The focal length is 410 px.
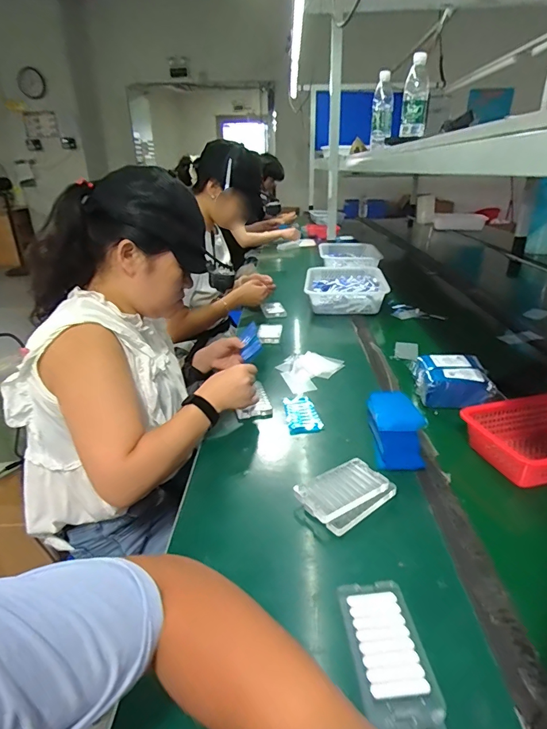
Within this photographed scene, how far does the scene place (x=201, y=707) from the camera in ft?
0.89

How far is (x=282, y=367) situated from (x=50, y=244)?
0.54 m

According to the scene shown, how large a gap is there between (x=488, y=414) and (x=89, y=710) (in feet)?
2.25

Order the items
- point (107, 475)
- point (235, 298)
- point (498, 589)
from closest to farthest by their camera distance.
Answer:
point (498, 589) → point (107, 475) → point (235, 298)

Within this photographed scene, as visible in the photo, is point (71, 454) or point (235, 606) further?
point (71, 454)

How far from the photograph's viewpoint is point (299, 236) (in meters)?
2.62

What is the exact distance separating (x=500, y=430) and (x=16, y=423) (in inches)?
32.82

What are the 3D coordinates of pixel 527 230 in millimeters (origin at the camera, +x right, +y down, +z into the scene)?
(1262, -666, 2058)

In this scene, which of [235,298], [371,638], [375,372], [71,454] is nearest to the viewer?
[371,638]

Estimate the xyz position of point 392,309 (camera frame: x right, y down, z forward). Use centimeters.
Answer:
(39.3, -18.1, 136.5)

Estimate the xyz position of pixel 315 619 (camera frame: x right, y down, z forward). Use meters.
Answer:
(0.044, 0.264, 0.429)

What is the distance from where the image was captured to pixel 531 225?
6.678 ft

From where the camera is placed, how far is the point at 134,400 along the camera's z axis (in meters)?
0.75

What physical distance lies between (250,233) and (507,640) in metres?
2.45

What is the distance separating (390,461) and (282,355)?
467mm

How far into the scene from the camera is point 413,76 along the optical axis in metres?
1.13

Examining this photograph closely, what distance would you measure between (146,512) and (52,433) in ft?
0.72

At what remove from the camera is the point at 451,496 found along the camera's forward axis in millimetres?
592

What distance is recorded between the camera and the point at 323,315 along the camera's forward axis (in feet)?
4.44

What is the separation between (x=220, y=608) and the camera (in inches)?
11.91

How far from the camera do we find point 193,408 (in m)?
0.68

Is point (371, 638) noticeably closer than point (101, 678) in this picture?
No

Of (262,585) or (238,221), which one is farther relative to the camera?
(238,221)
